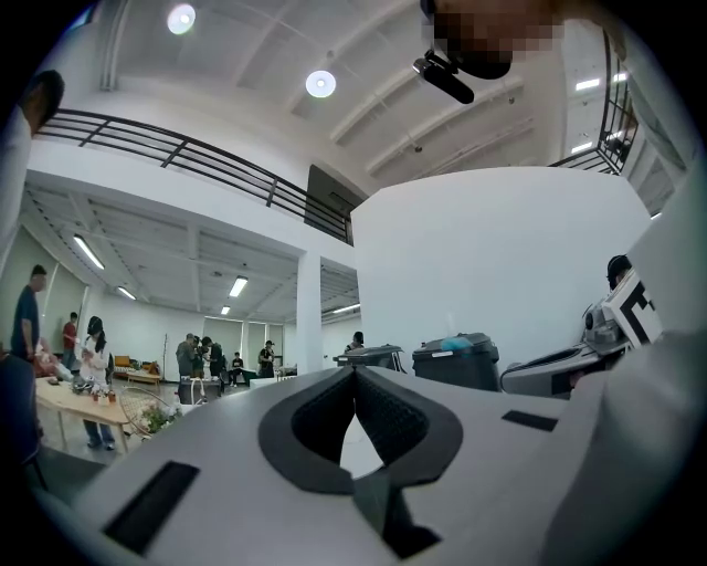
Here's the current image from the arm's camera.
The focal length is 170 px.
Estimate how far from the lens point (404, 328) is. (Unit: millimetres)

2061mm

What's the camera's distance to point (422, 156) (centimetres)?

442.4cm

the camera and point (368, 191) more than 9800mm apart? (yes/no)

no

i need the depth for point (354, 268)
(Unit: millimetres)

2825mm

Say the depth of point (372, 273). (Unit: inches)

102.8in

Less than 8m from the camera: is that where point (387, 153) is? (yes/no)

yes

